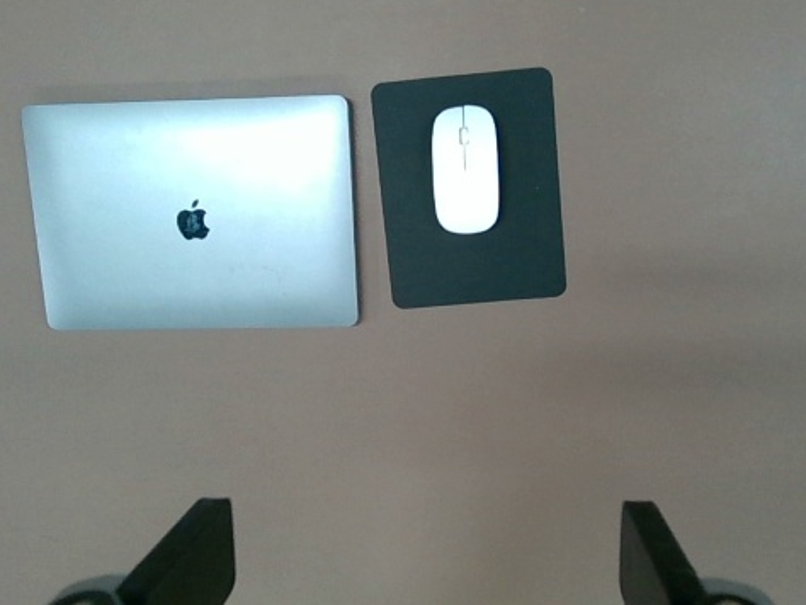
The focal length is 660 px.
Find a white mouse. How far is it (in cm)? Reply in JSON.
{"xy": [465, 130], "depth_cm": 58.3}
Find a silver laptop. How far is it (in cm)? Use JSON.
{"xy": [187, 211], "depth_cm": 61.0}
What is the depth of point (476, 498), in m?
0.651
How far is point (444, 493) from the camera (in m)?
0.652
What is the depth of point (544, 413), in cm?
63.6
